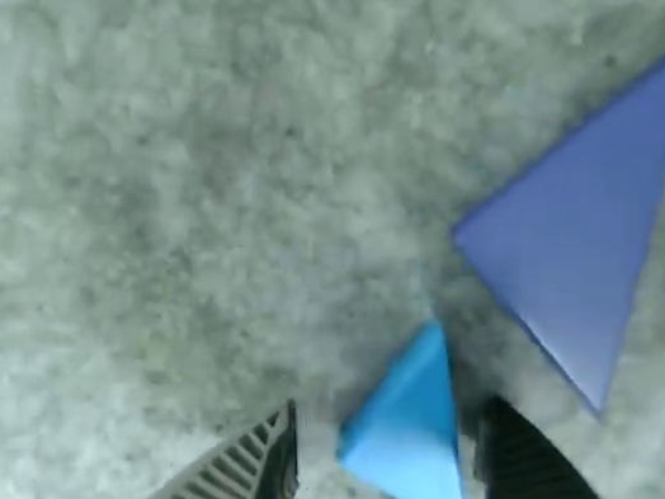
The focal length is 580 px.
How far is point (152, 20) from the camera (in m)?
0.090
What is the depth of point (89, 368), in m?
0.109
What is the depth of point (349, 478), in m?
0.122
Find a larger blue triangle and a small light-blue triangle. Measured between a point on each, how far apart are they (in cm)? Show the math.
Larger blue triangle: pixel (585, 243), depth ≈ 10.2 cm
Small light-blue triangle: pixel (410, 438), depth ≈ 10.9 cm
Gap in the image plane ≈ 4.7 cm
Depth gap = 10.9 - 10.2 = 0.7 cm
Total distance = sqrt(gap in the image plane^2 + depth gap^2) = sqrt(4.7^2 + 0.7^2) = 4.8 cm
